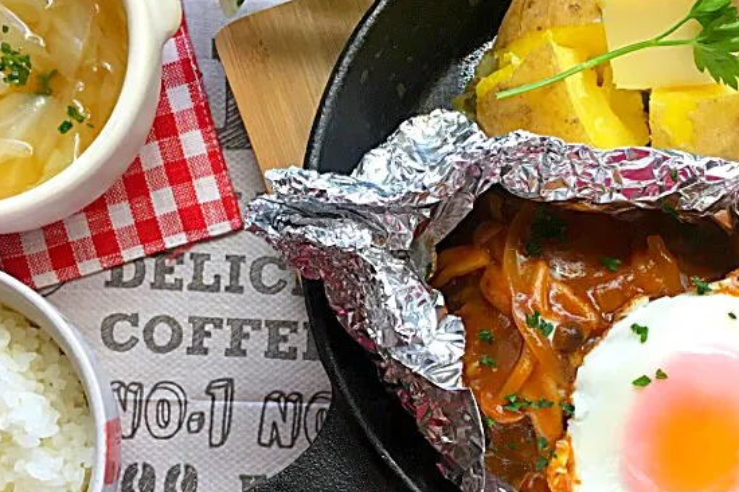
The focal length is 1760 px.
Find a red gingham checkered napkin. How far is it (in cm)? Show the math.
Pixel: (137, 199)
Opposite edges: (16, 277), (215, 132)
Size in pixels = √((215 − 16)² + (277 − 132)²) = 246 px
Actual size ≈ 8.1 cm
Depth = focal length × actual size / size in pixels = 1760 × 8.1 / 246 = 58.0 cm
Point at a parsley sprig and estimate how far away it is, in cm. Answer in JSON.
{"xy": [714, 23], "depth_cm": 51.0}
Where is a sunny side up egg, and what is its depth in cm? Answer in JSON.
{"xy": [691, 409], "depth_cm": 51.5}
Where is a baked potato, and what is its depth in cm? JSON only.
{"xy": [579, 35], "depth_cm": 53.9}
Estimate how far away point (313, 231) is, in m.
0.496
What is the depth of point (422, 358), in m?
0.493
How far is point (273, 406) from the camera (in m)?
0.578
